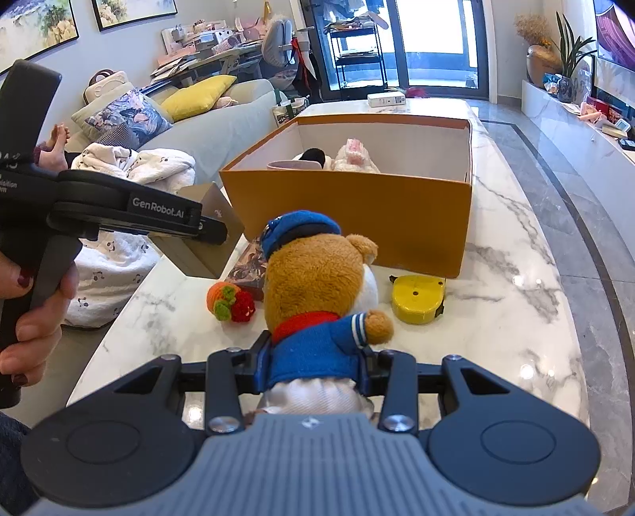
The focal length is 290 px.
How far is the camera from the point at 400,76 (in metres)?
2.417

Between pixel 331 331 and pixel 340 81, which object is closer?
pixel 331 331

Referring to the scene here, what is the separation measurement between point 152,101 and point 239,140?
638 mm

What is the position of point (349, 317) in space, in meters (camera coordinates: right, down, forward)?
(0.013, 0.017, 0.098)

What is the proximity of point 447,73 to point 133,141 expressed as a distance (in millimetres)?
2837

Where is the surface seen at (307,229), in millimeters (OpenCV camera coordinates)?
(-1, -17, 131)

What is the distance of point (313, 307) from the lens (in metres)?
0.111

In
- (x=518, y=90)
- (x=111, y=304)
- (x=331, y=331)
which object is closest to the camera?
(x=331, y=331)

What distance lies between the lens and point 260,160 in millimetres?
428

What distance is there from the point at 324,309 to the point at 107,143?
1.431m

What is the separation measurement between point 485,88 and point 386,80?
3.285 ft

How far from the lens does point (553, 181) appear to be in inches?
42.95

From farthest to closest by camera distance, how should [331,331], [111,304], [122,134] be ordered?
[122,134] → [111,304] → [331,331]

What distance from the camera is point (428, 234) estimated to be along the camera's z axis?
0.284 meters

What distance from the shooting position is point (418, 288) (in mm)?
287

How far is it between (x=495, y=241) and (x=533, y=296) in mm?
99

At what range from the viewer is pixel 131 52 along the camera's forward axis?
4.532ft

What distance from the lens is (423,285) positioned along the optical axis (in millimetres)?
289

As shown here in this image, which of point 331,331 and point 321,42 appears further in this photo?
point 321,42

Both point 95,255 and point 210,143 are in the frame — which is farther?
point 210,143

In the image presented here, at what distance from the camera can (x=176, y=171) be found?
90.2 centimetres

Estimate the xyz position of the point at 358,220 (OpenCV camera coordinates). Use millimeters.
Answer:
(51, -50, 314)

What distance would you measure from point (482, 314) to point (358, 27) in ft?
8.896
